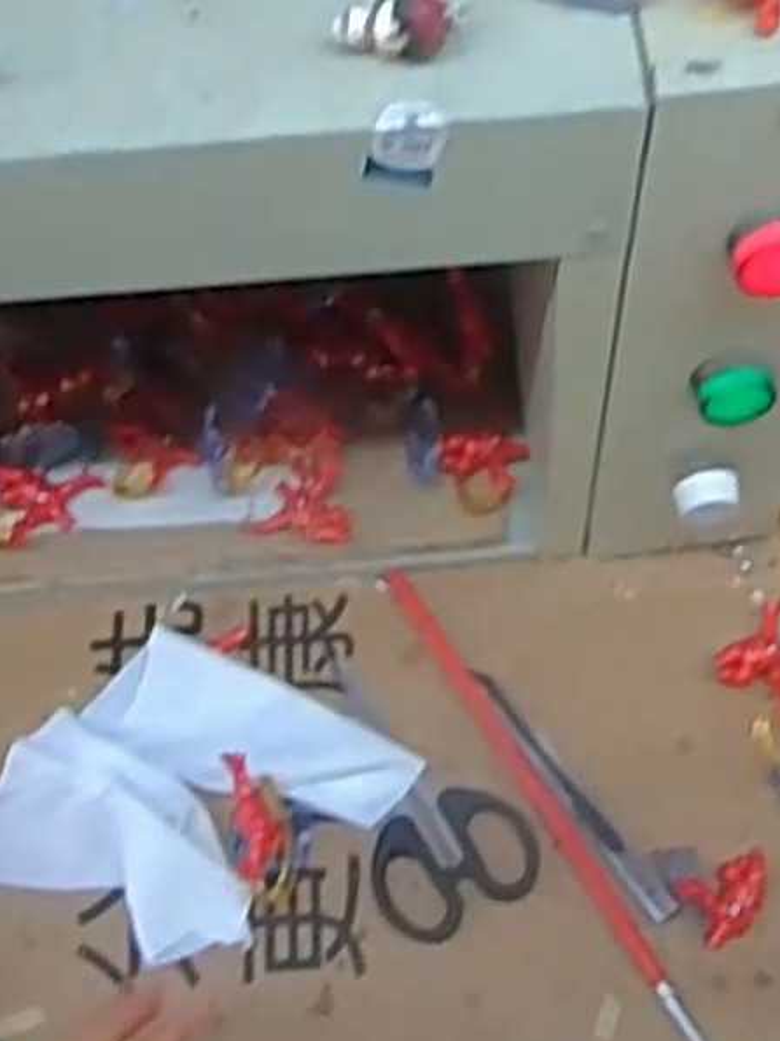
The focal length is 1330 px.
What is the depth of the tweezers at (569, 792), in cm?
56.1
